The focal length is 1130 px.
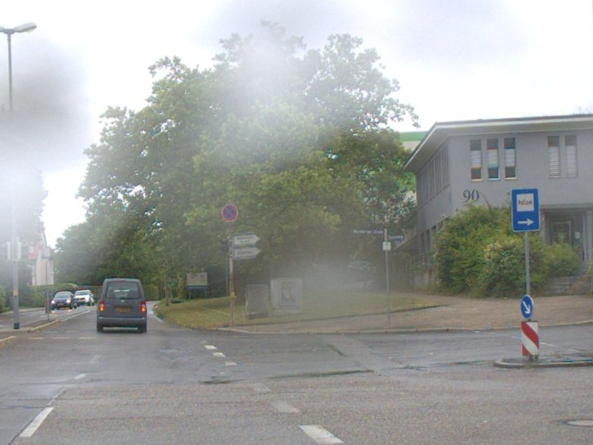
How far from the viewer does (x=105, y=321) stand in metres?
38.0

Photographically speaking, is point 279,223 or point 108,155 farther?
point 108,155

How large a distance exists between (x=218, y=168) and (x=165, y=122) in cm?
1172

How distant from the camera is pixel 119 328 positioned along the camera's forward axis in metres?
39.0

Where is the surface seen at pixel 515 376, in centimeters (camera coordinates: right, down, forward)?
(362, 244, 1905)

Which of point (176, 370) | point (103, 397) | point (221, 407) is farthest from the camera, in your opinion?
point (176, 370)

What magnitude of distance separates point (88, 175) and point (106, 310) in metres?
24.4

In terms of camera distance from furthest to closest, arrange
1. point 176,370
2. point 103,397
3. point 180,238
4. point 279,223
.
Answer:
point 180,238
point 279,223
point 176,370
point 103,397

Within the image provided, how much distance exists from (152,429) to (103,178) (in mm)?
50159

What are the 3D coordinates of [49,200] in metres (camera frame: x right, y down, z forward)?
(-16.06, -1.41, 72.41)

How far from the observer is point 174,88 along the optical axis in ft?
208

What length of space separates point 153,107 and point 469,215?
19.0 m

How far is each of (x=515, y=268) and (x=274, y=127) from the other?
454 inches

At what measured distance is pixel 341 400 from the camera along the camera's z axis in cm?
1555

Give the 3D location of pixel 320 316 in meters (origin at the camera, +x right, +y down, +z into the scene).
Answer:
(0.90, 3.43, 43.28)

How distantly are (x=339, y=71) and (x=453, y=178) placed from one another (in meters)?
19.3

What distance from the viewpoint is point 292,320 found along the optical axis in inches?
1654

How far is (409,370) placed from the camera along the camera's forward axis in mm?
20838

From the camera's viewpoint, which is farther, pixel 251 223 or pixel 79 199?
pixel 79 199

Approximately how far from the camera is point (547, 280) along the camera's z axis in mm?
48283

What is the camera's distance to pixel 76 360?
2580 centimetres

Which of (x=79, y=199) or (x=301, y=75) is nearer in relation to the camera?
(x=79, y=199)

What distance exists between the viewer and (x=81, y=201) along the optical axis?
64.2m
